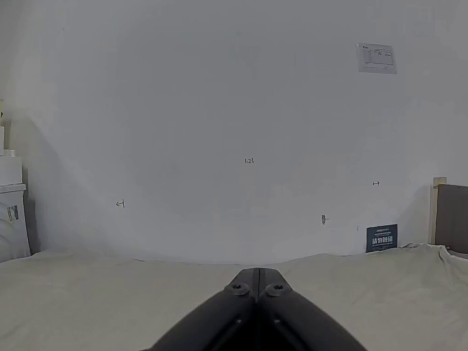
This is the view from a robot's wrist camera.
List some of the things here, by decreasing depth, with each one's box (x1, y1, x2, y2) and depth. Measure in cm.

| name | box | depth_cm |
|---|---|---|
| white paper notice | [357, 43, 397, 74] | 122.3 |
| dark blue sign | [366, 224, 398, 252] | 119.0 |

